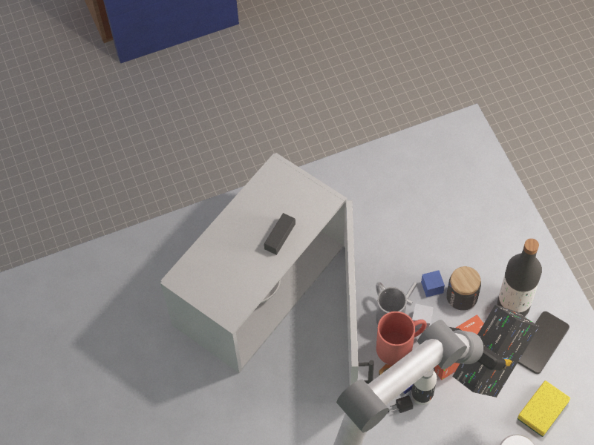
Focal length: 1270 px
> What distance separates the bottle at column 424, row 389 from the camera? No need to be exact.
9ft
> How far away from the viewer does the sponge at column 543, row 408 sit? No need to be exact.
9ft
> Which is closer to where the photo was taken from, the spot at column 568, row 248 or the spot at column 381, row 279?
the spot at column 381, row 279
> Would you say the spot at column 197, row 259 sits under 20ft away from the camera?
yep
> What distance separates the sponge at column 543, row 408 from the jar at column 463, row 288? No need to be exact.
1ft
